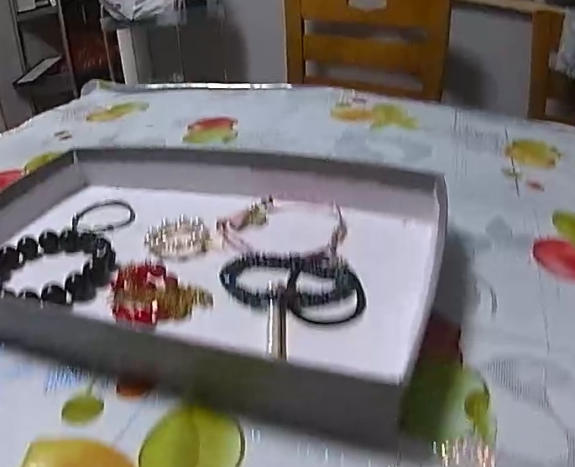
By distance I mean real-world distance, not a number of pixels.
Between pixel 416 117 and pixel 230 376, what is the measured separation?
461mm

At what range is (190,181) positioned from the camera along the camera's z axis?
1.264 feet

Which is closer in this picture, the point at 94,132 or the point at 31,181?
the point at 31,181

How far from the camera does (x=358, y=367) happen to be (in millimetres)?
224

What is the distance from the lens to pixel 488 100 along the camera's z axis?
1.270 meters

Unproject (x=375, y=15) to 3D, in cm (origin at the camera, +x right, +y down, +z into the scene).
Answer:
(22.4, -53.9, 117.9)

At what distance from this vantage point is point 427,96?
117.4 cm

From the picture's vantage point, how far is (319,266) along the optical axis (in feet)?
0.963

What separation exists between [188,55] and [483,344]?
1475mm

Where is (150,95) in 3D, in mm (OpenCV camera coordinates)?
(-186, -202, 702)

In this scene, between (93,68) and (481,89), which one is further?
(93,68)

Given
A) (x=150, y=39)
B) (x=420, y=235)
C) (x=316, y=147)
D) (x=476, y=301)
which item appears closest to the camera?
(x=476, y=301)

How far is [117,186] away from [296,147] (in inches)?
6.71

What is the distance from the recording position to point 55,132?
1.923 ft

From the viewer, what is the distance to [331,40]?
1.244 meters

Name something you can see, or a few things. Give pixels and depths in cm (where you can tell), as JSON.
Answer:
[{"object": "grey tray", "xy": [428, 300], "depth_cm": 22.5}, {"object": "black bead bracelet", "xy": [46, 266]}, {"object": "pale bracelet", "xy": [176, 237]}]

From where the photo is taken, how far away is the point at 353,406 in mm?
178

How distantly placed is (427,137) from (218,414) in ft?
1.309
